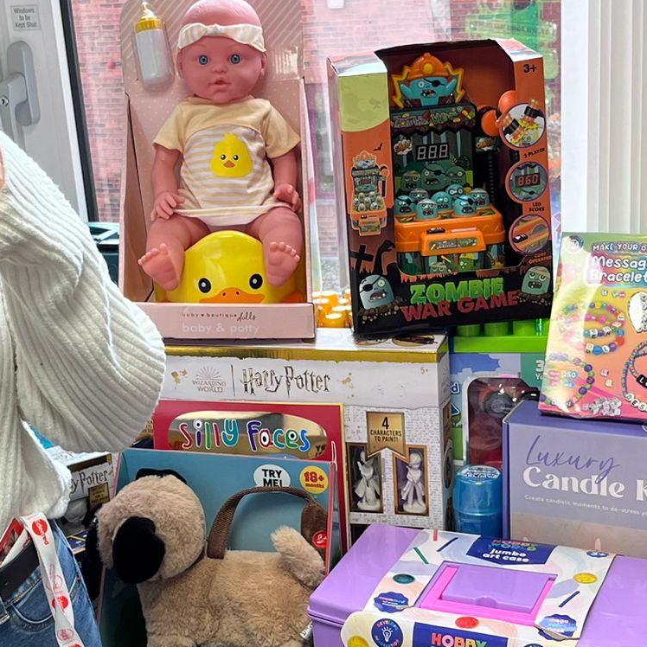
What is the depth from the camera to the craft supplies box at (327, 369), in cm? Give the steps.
Opposite edges: (154, 416), (449, 431)
Physical size across the line of sight ≈ 37.0 cm
Size in pixels = √((449 - 154)² + (431 - 416)²) = 295 px
Focal length ≈ 1320 px
Depth = focal length · physical size / size in pixels = 1320 · 37.0 / 295 = 165.6 cm
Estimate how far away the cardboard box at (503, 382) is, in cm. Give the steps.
Opposite edges: (502, 322), (488, 466)
Physical size across the line of sight ≈ 18.2 cm
Size in pixels = √((502 - 488)² + (466 - 322)²) = 145 px
Depth = focal length · physical size / size in pixels = 1320 · 18.2 / 145 = 165.7 cm
